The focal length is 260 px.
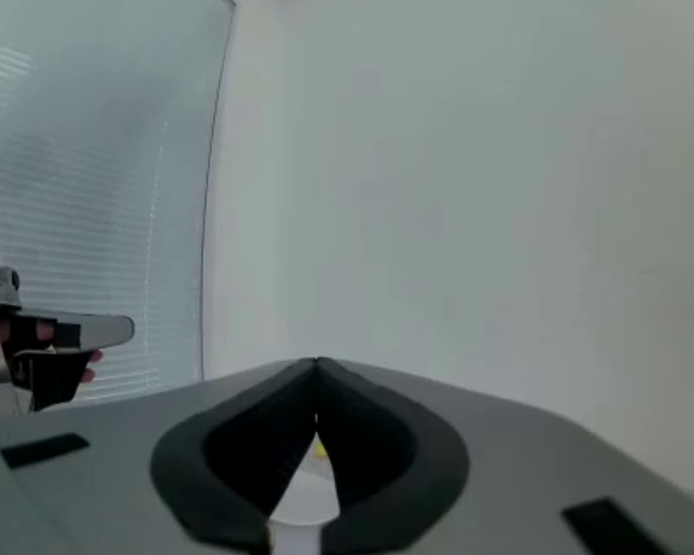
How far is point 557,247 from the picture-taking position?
521 millimetres

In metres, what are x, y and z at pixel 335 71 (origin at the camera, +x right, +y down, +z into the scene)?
(-0.026, -0.755, 0.787)

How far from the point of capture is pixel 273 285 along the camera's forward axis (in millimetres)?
932

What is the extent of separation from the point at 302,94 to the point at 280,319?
2.872 ft

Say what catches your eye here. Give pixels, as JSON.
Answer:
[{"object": "white plate", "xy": [297, 500]}]

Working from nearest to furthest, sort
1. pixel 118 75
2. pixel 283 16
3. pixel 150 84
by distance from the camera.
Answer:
pixel 118 75, pixel 150 84, pixel 283 16

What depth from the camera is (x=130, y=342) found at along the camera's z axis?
0.52m

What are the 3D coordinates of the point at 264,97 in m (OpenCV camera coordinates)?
(-0.325, -0.722, 0.868)

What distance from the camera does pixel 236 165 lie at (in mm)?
776

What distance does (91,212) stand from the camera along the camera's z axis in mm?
426

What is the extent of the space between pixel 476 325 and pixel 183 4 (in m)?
1.39

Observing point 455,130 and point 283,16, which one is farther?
point 283,16

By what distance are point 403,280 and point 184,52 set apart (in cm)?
100.1

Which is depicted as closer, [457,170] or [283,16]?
[457,170]

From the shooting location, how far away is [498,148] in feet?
1.86

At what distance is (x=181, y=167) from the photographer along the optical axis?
617mm

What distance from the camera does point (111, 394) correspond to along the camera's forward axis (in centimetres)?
47.1

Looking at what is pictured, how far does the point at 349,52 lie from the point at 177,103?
25.34 inches
